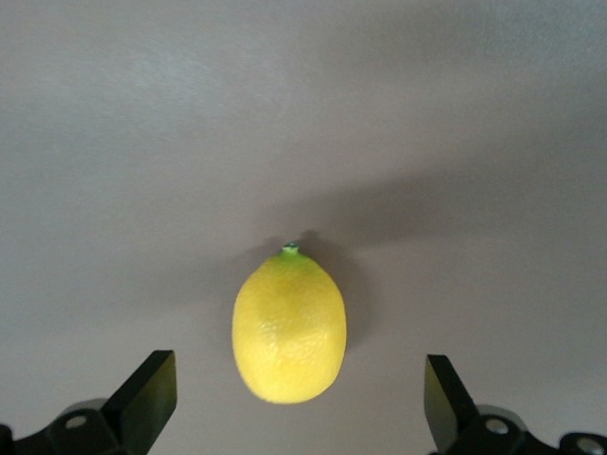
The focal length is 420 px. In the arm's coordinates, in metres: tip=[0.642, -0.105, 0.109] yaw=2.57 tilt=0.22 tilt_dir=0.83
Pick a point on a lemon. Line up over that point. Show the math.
Lemon: pixel (289, 326)
Where the gripper would land: (309, 319)
Offset right in the picture ≈ -0.009 m
Offset up in the picture ≈ -0.002 m
Picture right, in the arm's axes = (cos(yaw), sin(yaw)) = (cos(2.57), sin(2.57)) = (-0.841, 0.541)
Picture up, in the arm's axes = (-sin(yaw), cos(yaw)) = (-0.541, -0.841)
Move = offset right × picture right + offset up × picture up = -0.009 × (-0.841, 0.541) + (-0.002) × (-0.541, -0.841) = (0.009, -0.003) m
New position = tip + move = (0.642, -0.105) + (0.009, -0.003) = (0.651, -0.108) m
Distance to move = √(0.009² + (-0.003)²) = 0.009 m
Lined up already (within 0.02 m)? 0.009 < 0.02, so yes
